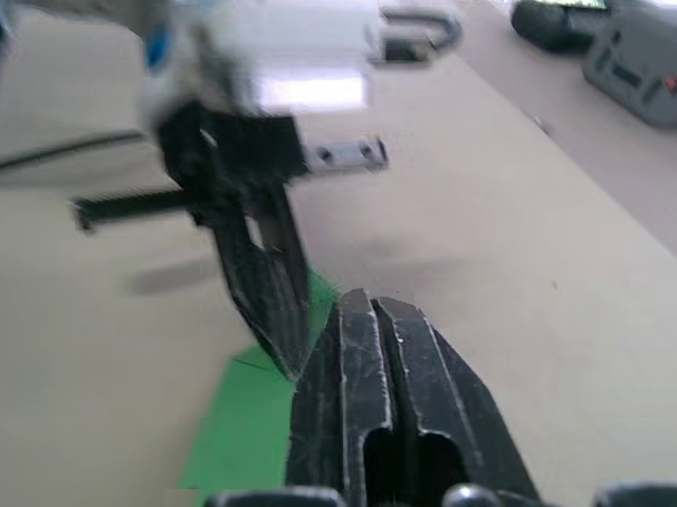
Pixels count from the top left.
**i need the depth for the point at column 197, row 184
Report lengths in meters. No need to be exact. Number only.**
0.16

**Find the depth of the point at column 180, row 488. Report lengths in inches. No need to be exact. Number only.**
6

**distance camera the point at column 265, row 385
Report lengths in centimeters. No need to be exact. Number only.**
18

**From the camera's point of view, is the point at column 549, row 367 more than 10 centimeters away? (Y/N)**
Y

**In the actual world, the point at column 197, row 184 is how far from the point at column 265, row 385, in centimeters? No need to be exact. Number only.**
8

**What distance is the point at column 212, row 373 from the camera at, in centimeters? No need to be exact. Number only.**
18

